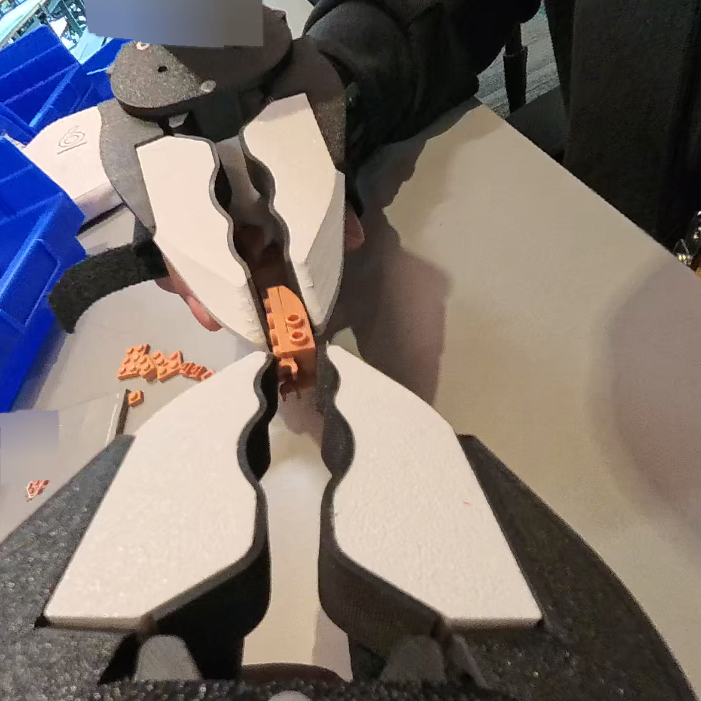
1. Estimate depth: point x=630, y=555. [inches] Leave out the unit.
5.8
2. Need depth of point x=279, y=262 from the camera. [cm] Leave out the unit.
22.7
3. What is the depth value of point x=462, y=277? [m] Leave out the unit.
0.246
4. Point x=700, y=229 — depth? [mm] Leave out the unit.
209
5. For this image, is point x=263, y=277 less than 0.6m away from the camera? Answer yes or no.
Yes.
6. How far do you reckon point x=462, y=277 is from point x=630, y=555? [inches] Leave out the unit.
5.5
